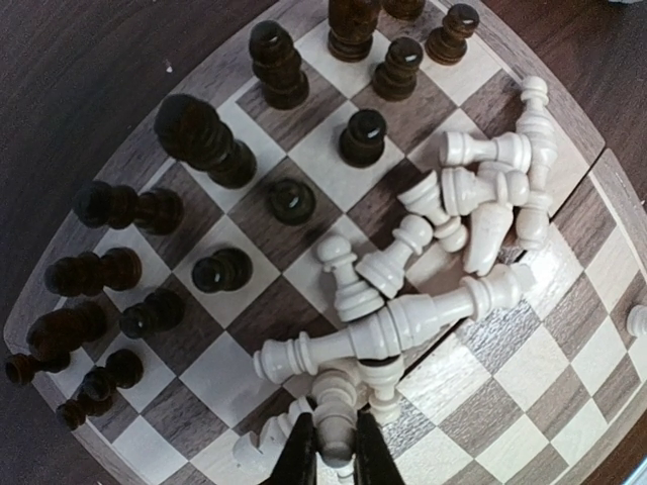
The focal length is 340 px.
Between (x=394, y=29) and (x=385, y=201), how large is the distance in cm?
7.2

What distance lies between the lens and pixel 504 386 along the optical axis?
0.402 ft

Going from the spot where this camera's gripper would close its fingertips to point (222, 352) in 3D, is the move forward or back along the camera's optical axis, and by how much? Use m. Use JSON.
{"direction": "forward", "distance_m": 0.027}

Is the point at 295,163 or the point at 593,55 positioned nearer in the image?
the point at 295,163

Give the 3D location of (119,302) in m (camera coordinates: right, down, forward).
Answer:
(-0.087, 0.020, 0.119)

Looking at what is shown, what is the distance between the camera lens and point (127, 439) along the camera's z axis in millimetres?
122

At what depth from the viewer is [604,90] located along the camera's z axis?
0.464 feet

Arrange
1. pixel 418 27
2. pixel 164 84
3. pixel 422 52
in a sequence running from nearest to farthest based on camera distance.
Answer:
pixel 422 52 < pixel 418 27 < pixel 164 84

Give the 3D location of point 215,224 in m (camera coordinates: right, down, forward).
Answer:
(-0.042, -0.010, 0.118)

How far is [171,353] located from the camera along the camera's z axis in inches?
4.73

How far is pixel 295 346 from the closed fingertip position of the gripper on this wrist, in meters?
0.030

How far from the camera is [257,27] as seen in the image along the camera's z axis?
0.075 meters

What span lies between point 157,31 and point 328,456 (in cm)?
20.2

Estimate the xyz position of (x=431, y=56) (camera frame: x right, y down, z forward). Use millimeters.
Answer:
(38, -77, 115)

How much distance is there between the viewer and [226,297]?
120 millimetres

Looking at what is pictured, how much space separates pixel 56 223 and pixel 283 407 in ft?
0.499

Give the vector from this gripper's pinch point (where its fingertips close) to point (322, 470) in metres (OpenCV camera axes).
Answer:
(-0.005, 0.038, 0.030)

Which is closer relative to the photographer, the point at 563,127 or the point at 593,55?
the point at 563,127

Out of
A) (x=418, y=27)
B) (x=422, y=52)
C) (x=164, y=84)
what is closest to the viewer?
(x=422, y=52)

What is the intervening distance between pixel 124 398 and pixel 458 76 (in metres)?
0.194

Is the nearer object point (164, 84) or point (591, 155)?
point (591, 155)

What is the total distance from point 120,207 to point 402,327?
9.1 centimetres

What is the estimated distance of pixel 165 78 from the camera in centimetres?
13.9

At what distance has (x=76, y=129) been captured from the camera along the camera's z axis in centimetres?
14.0

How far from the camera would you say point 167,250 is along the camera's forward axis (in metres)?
0.119

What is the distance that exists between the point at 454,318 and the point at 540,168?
6.2 cm

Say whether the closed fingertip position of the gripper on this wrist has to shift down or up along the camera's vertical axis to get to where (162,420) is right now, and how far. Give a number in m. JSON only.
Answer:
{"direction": "down", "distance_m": 0.019}
